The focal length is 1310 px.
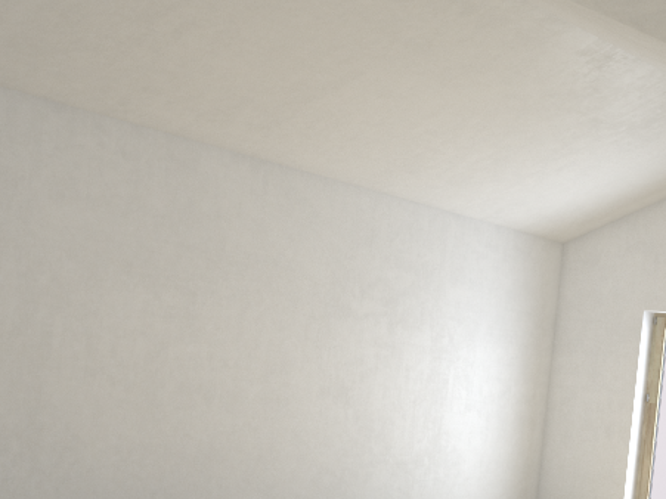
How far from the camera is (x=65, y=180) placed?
345 inches

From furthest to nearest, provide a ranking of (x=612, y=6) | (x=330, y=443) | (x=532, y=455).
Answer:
(x=532, y=455) → (x=330, y=443) → (x=612, y=6)

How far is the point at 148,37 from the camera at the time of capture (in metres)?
8.17

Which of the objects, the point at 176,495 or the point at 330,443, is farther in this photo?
the point at 330,443

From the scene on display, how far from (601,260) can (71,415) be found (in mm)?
5653

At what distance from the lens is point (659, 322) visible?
12010mm

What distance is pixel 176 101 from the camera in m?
8.94

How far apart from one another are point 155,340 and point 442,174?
284 centimetres

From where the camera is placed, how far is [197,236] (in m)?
9.51

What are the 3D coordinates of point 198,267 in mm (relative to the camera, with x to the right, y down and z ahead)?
(-942, 141, 9522)

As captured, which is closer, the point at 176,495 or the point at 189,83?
the point at 189,83

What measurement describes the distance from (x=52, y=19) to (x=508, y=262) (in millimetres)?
5461

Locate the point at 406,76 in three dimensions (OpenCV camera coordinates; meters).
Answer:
(0.51, -1.16, 9.06)

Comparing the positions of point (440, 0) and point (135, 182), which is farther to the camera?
point (135, 182)

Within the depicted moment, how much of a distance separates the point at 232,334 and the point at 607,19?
393 centimetres

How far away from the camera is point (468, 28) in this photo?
858cm

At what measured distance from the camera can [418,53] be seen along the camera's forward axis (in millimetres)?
8796

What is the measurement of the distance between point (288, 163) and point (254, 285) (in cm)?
96

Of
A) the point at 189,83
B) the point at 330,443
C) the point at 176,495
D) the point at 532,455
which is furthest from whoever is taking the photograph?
the point at 532,455

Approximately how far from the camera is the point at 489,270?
39.0 feet

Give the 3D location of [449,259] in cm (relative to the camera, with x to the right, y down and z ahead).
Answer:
(102, 8, 1148)

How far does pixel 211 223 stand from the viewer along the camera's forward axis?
9.61 metres

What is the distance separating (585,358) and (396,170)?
3099 millimetres
